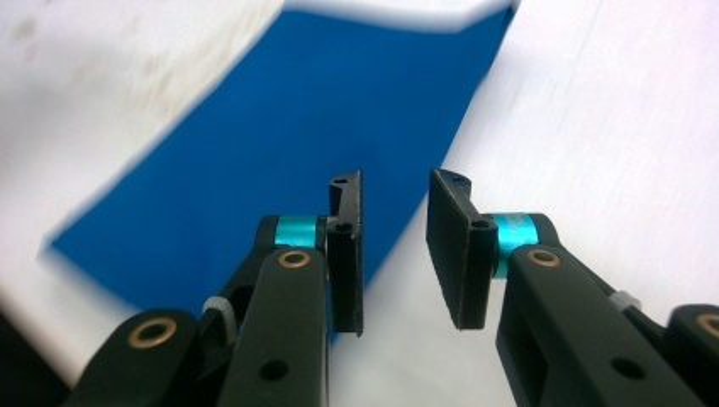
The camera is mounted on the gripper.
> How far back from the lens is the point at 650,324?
6.2 cm
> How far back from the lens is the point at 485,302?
8.5 cm
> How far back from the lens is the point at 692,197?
15.4 cm
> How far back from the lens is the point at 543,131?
18.5 cm
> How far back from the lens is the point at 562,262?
6.9 cm
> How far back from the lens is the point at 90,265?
20.1 cm
